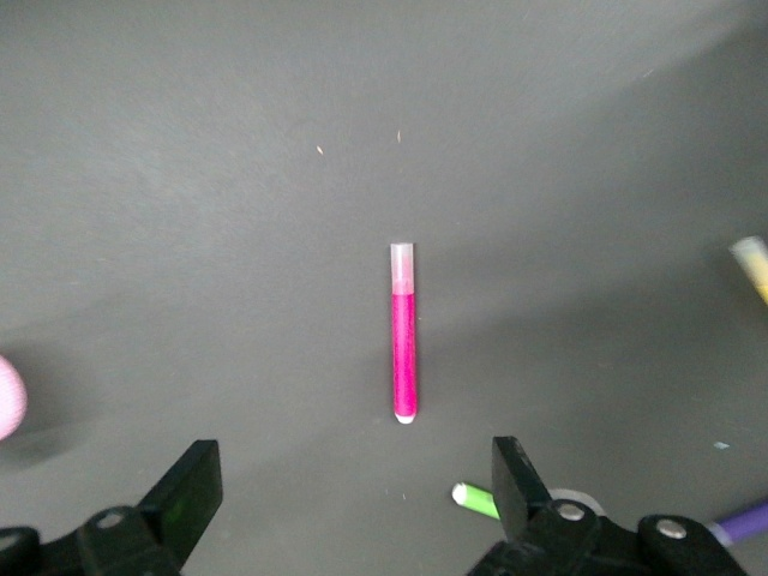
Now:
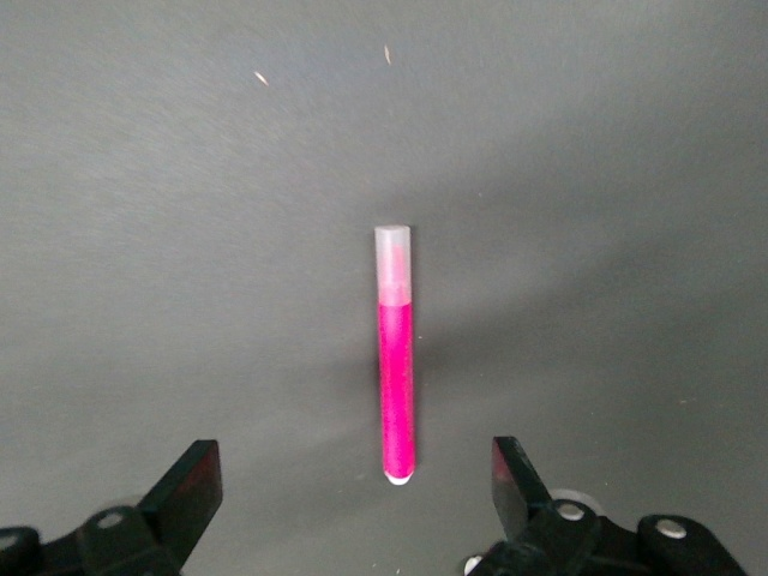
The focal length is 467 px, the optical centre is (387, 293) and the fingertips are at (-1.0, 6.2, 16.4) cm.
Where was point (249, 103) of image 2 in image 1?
[311, 165]
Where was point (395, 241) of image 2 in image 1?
[403, 252]
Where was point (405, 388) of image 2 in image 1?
[409, 352]
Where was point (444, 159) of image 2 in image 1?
[436, 200]
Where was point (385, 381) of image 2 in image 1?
[395, 348]
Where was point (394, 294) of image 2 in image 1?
[402, 287]
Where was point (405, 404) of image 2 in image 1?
[410, 363]
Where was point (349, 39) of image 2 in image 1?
[376, 127]
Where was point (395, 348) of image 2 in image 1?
[402, 324]
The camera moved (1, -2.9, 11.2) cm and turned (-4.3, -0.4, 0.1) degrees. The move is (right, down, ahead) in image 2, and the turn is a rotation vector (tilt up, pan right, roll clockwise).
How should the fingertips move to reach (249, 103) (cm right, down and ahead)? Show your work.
Same point in image 1: (311, 165)
Lens distortion: small
With the camera's turn undone = (311, 165) rotated by (4.3, 0.4, -0.1) degrees = (312, 127)
Disparity in x = 312 - 249 = 63 px
Pixels from centre = 312 - 387 = -75 px
Depth = (focal length * move right - pixels from centre * move ahead) / disparity = (467 * 1 - (-75) * 11.2) / 63 = (467 - (-840)) / 63 = 1307 / 63 = 20.7 cm
Right of the camera = (x - centre x) * depth / focal length = (249 - 387) * 20.7 / 467 = -6.1 cm
Down from the camera = (y - centre y) * depth / focal length = (103 - 293) * 20.7 / 467 = -8.4 cm
Offset = (right, down, depth) - fingertips = (-6.1, -8.4, 20.7) - (-1.0, 6.2, 16.4) = (-5.1, -14.6, 4.3) cm
Between the fingers? no
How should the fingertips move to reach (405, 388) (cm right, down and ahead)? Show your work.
Same point in image 1: (409, 352)
Lens distortion: small
With the camera's turn undone = (409, 352) rotated by (4.3, 0.4, -0.1) degrees = (412, 317)
Disparity in y = 317 - 388 = -71 px
Pixels from centre = 317 - 293 = 24 px
Depth = (focal length * move down - pixels from centre * move ahead) / disparity = (467 * (-2.9) - 24 * 11.2) / (-71) = (-1354.3 - 268.8) / (-71) = -1623.1 / (-71) = 22.9 cm
Right of the camera = (x - centre x) * depth / focal length = (405 - 387) * 22.9 / 467 = 0.9 cm
Down from the camera = (y - centre y) * depth / focal length = (388 - 293) * 22.9 / 467 = 4.7 cm
Offset = (right, down, depth) - fingertips = (0.9, 4.7, 22.9) - (-1.0, 6.2, 16.4) = (1.9, -1.5, 6.5) cm
Between the fingers? no
